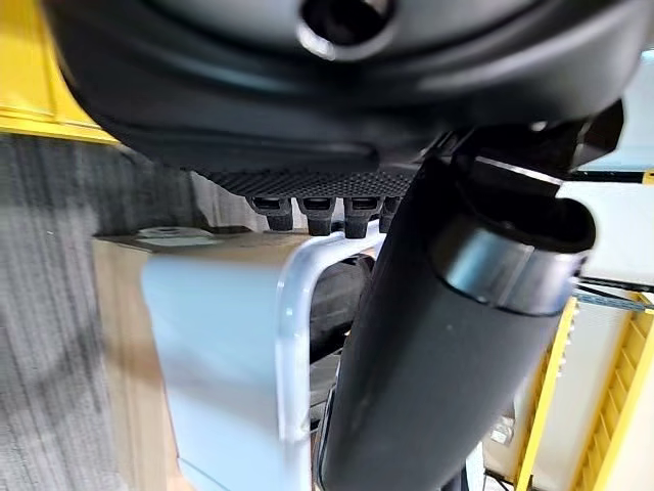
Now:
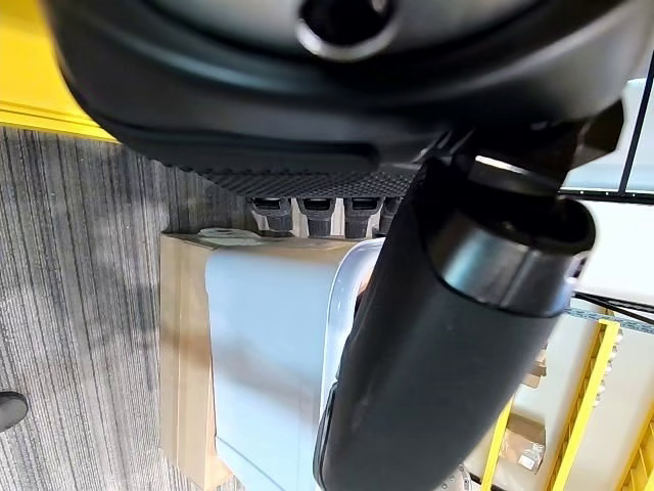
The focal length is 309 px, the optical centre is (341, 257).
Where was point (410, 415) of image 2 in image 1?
on the gripper
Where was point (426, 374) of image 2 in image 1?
on the gripper
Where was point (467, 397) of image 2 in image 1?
on the gripper
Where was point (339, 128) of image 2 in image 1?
on the gripper
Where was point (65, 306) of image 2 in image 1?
out of view
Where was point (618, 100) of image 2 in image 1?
on the gripper
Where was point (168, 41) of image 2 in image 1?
on the gripper
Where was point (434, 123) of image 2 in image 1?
on the gripper
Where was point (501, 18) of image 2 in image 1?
on the gripper
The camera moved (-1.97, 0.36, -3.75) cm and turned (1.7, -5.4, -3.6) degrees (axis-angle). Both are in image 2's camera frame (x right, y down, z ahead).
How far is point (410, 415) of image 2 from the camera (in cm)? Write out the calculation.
Same point in image 1: it moves with the camera, so can't triangulate
Estimated depth ≈ 6.7 cm
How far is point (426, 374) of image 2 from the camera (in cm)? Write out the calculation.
Same point in image 1: it moves with the camera, so can't triangulate
Estimated depth ≈ 6.1 cm
